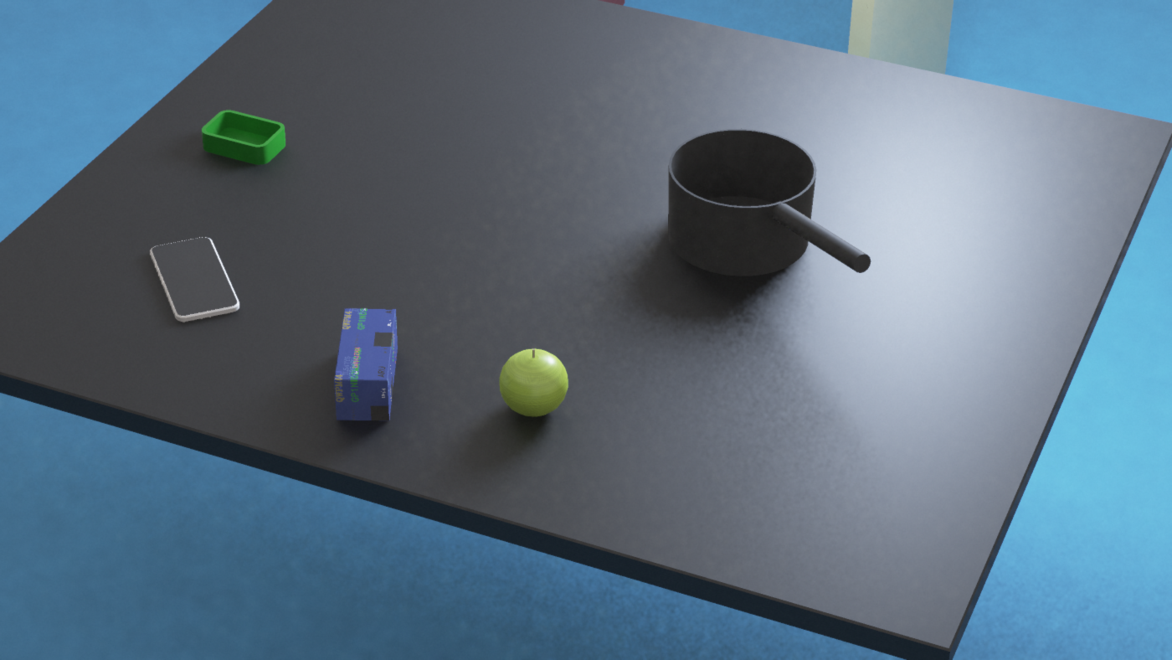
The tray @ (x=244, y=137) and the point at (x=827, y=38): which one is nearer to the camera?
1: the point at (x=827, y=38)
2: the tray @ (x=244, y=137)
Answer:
2
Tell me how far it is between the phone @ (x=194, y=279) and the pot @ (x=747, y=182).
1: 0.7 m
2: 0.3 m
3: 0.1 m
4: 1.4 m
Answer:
1
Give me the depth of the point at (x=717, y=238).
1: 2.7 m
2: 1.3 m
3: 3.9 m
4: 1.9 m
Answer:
1
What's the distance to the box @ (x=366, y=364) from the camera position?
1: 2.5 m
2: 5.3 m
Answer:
1
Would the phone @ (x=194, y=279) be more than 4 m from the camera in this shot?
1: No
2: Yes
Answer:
1
